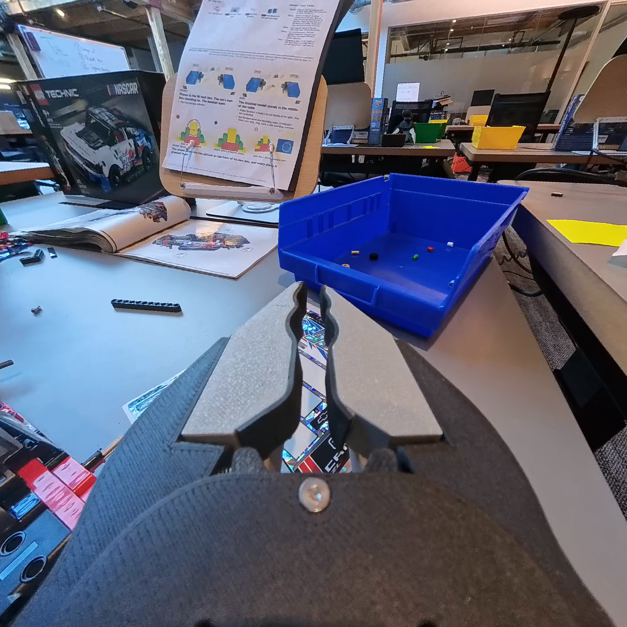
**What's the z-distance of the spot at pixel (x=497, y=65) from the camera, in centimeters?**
approx. 431.4 centimeters

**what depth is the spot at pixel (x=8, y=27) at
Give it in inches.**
approx. 172.2 inches

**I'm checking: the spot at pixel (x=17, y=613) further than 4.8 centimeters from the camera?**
yes

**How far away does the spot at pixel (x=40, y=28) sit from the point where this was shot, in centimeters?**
approx. 214.1 centimeters

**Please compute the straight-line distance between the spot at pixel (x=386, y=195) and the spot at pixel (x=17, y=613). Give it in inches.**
approx. 21.7 inches

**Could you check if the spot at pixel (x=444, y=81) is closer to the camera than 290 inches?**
yes

